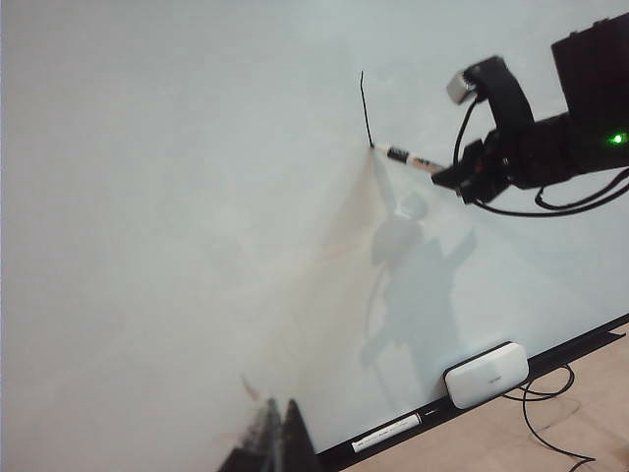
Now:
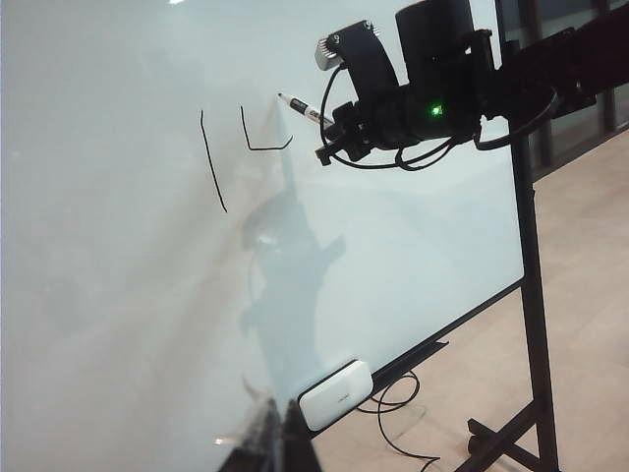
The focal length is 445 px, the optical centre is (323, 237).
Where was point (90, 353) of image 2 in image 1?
[254, 304]
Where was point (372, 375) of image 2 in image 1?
[529, 359]
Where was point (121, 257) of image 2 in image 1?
[282, 217]
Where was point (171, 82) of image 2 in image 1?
[334, 43]
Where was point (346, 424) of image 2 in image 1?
[489, 407]
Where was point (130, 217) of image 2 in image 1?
[291, 180]
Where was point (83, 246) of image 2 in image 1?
[251, 206]
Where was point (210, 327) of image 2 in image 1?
[360, 292]
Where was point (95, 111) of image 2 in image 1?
[265, 77]
